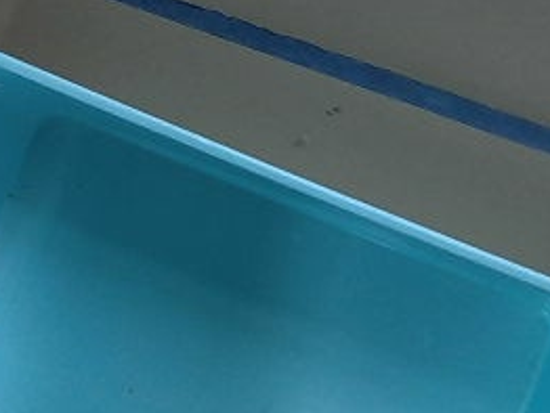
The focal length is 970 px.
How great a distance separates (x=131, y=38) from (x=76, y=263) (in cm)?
9.4

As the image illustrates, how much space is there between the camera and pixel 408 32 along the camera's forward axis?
39.7 cm

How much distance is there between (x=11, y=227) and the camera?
40.1 centimetres

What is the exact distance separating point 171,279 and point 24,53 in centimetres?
11.1

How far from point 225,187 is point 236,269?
3.4cm

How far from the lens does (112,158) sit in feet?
1.309

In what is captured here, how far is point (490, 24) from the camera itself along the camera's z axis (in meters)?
0.395

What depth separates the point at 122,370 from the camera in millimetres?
397

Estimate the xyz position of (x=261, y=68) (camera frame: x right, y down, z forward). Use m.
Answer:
(-0.005, -0.057, 0.400)

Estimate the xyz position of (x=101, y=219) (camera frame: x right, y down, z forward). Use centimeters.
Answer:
(-7.0, 0.5, 39.9)

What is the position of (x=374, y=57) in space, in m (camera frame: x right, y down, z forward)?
(0.041, -0.061, 0.397)

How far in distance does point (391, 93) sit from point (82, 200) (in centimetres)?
13.3

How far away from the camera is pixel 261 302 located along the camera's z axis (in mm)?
396

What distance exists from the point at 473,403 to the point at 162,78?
0.603 feet

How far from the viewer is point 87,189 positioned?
0.399 m

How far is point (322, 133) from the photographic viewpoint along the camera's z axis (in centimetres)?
39.8

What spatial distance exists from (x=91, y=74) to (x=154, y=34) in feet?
0.100

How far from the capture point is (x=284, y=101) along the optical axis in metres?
0.399
